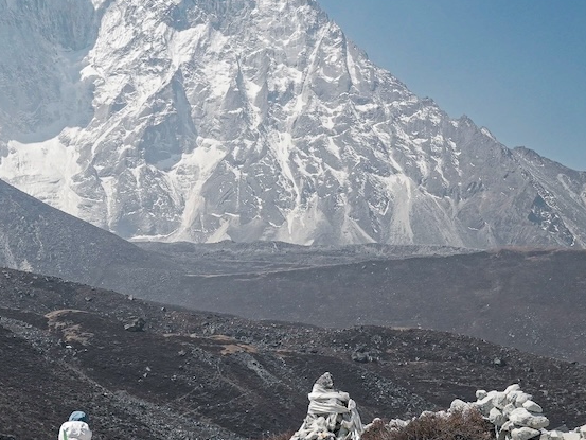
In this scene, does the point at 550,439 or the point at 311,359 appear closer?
the point at 550,439

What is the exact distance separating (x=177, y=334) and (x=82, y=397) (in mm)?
19772

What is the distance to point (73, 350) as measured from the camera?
58476 mm

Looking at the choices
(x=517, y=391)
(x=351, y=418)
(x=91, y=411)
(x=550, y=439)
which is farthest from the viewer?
(x=91, y=411)

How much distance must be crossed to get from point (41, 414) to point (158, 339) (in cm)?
1886

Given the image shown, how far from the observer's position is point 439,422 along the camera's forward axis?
17.6m

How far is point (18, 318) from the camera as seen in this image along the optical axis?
64.3 meters

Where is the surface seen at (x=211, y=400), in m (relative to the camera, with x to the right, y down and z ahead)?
(-5.56, 12.19, 53.60)

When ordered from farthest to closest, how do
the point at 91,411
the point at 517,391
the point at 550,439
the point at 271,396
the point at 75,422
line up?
the point at 271,396
the point at 91,411
the point at 517,391
the point at 550,439
the point at 75,422

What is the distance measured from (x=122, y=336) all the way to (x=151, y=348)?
3.53 meters

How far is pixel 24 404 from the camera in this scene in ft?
152

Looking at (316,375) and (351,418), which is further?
(316,375)

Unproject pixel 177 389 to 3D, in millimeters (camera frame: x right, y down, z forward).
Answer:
(-8022, 11775, 54638)

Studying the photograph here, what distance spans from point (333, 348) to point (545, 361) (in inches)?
700

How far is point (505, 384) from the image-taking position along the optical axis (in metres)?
63.6

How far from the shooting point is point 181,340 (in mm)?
65158

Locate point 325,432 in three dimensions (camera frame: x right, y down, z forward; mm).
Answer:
(443, 3058, 11678)

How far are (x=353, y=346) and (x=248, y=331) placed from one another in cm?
1122

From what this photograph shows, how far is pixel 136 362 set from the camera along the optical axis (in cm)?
5834

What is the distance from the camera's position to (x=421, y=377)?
64152 millimetres

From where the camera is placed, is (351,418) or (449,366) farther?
(449,366)

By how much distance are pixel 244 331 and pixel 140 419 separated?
3200cm

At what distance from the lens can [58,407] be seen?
47.4m
